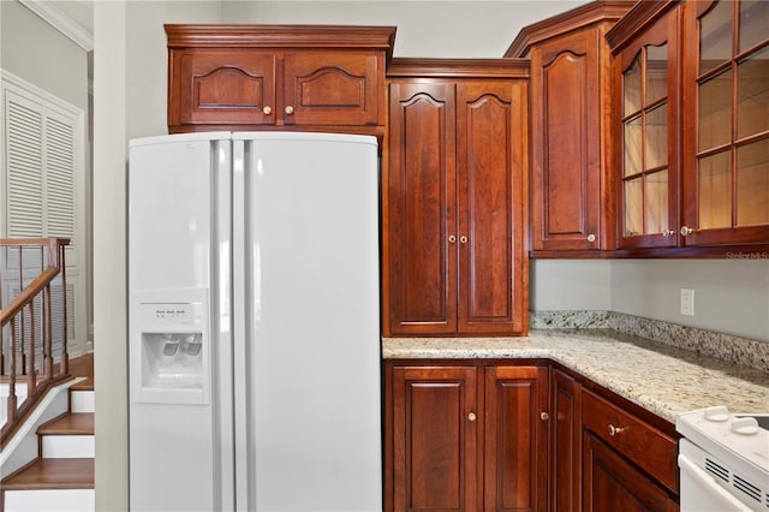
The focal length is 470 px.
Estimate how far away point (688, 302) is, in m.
2.05
